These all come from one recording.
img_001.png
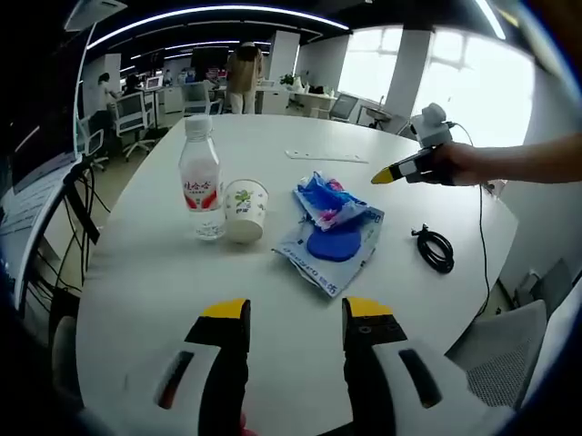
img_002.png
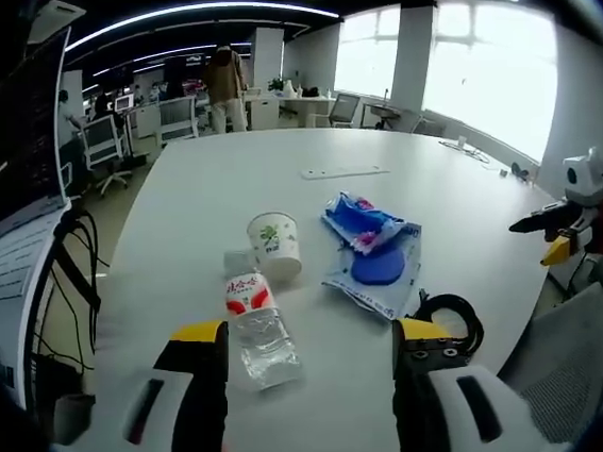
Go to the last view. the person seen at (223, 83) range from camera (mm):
2054
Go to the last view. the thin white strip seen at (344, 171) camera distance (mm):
620
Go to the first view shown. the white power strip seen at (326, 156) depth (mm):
580
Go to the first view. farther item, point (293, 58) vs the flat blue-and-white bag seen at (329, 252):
point (293, 58)
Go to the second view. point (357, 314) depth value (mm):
257
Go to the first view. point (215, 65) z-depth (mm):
2198
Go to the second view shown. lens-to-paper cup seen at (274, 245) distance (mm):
274
